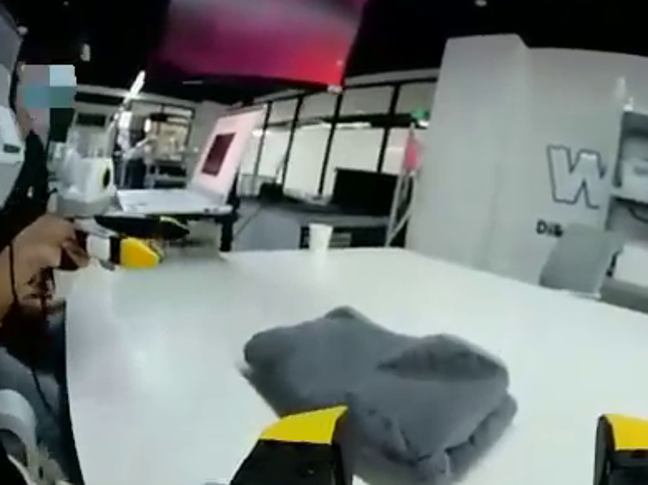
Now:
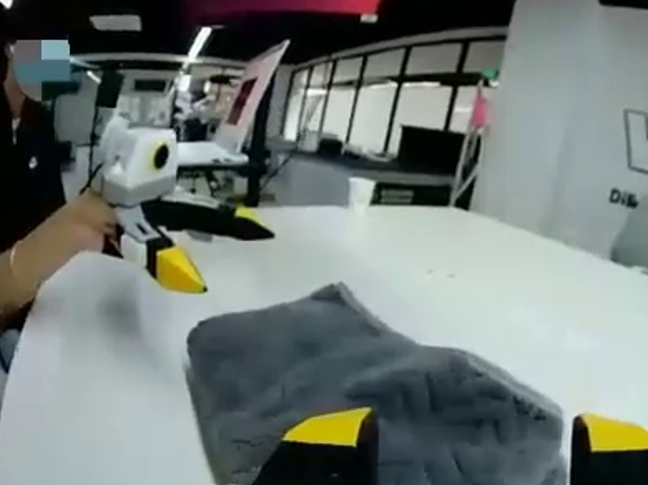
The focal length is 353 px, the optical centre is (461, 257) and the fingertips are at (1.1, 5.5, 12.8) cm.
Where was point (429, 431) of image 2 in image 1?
[432, 380]
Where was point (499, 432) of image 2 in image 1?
[473, 378]
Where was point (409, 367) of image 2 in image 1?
[415, 347]
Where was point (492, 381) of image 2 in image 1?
[467, 349]
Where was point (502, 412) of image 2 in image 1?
[473, 366]
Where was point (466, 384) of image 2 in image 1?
[451, 352]
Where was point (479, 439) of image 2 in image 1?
[460, 382]
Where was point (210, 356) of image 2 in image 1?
[267, 357]
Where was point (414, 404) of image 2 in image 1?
[420, 366]
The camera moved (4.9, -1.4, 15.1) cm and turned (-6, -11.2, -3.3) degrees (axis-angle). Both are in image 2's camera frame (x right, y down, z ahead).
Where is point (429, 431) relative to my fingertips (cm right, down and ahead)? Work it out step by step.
Match in image 1: (432, 380)
Lens distortion: large, but it mostly cancels out here
With the camera's turn undone = (432, 380) rotated by (6, 11.2, 3.3) degrees = (495, 340)
Disparity in y = 340 - 431 = -91 px
Pixels from centre = 340 - 257 = 83 px
Depth = (focal length * move down - pixels from centre * move ahead) / disparity = (353 * (-1.4) - 83 * 15.1) / (-91) = (-494.2 - 1253.3) / (-91) = -1747.5 / (-91) = 19.2 cm
Right of the camera ~ -1.9 cm
Down from the camera ~ 10.4 cm
From the fingertips = (right, down, depth) - fingertips = (-1.9, 10.4, 19.2) - (1.1, 5.5, 12.8) = (-3.0, 4.9, 6.4) cm
Between the fingers? no
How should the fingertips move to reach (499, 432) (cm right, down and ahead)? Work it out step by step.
Match in image 1: (473, 378)
Lens distortion: too large to triangulate
Depth ~ 18.2 cm
Right of the camera ~ 2.2 cm
Down from the camera ~ 9.9 cm
From the fingertips = (right, down, depth) - fingertips = (2.2, 9.9, 18.2) - (1.1, 5.5, 12.8) = (1.1, 4.4, 5.4) cm
Between the fingers? no
